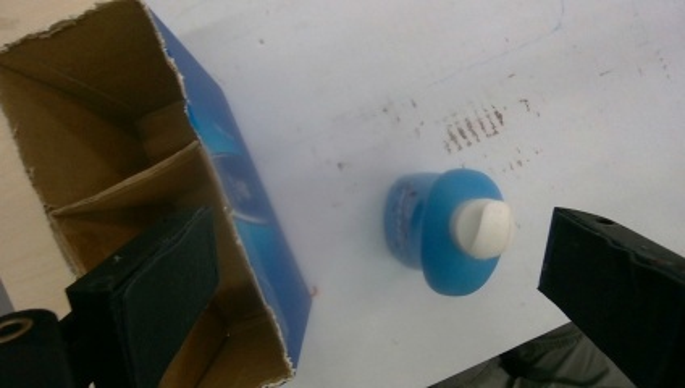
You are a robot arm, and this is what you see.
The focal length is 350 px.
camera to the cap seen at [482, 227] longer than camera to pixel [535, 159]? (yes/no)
No.
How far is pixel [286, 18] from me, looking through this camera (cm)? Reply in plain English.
In this image, the depth of pixel [286, 18] is roughly 37.1 centimetres.
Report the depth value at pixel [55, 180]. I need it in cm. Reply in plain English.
Relative to the camera, pixel [55, 180] sits at a depth of 21.8 centimetres.
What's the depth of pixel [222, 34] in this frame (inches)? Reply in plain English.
In this image, the depth of pixel [222, 34] is roughly 14.5 inches.
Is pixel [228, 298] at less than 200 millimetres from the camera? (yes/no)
No.
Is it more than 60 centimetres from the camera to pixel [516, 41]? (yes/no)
No.
